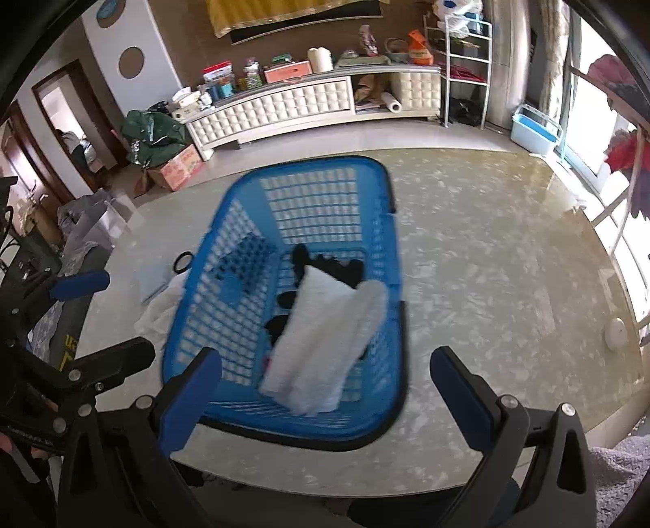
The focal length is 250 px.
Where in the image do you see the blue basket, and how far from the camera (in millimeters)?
(390, 284), 181 millimeters

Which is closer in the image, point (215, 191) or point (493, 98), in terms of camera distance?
point (215, 191)

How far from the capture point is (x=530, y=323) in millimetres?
240

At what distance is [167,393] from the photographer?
66 mm

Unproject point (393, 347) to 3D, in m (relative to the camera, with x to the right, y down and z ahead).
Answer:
(0.043, 0.046, 0.154)

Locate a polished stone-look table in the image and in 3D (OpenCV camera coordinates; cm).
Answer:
(488, 284), at (21.4, 1.1, 28.2)

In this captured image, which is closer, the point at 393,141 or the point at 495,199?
the point at 495,199

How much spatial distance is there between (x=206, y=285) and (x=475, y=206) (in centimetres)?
41.3

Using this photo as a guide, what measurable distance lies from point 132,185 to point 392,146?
7.585 feet

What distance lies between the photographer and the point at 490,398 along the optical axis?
0.063 m

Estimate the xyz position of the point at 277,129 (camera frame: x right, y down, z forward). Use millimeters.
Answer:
(-327, -958, 1390)

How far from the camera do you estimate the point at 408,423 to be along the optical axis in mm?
217

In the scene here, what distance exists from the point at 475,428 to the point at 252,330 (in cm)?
27.0

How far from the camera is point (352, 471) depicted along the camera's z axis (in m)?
0.201

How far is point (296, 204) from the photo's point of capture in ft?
0.988

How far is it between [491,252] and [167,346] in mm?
412

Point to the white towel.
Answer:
(321, 345)

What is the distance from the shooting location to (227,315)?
254mm

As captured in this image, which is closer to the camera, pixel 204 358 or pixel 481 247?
pixel 204 358

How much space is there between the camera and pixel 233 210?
27.5 centimetres
